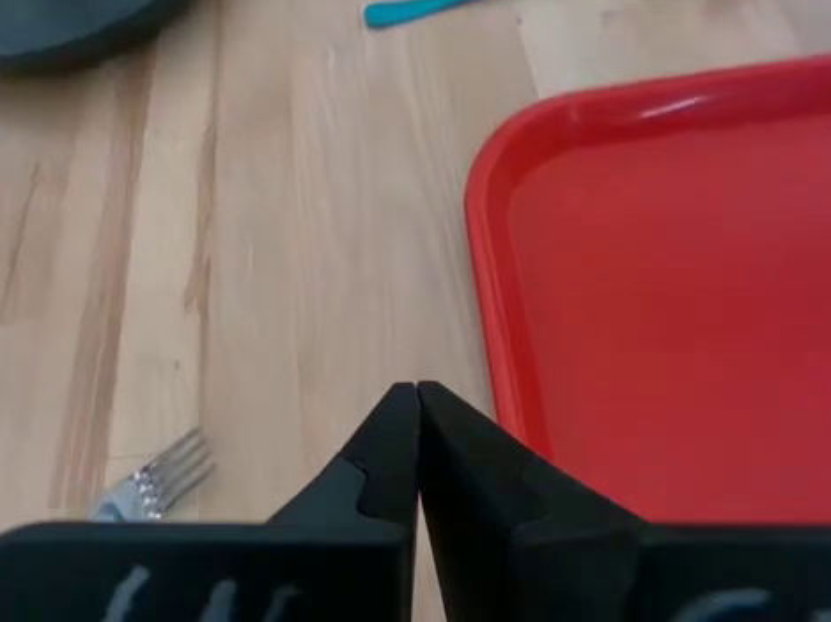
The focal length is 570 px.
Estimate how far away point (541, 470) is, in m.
0.069
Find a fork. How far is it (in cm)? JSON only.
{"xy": [147, 491], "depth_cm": 25.7}
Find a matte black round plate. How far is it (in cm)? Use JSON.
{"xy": [22, 27], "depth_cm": 41.2}
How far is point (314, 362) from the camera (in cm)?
27.1
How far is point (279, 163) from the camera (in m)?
0.326
